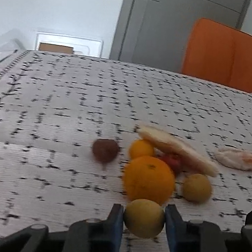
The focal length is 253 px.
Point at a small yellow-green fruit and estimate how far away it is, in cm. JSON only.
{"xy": [144, 218], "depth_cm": 13.2}
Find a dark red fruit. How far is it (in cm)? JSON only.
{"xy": [105, 149], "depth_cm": 22.8}
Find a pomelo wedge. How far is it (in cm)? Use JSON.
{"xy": [178, 150], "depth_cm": 24.1}
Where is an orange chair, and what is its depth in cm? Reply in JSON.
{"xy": [233, 58], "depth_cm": 85.5}
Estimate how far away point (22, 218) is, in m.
0.155
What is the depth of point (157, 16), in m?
1.532
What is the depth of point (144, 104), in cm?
35.7
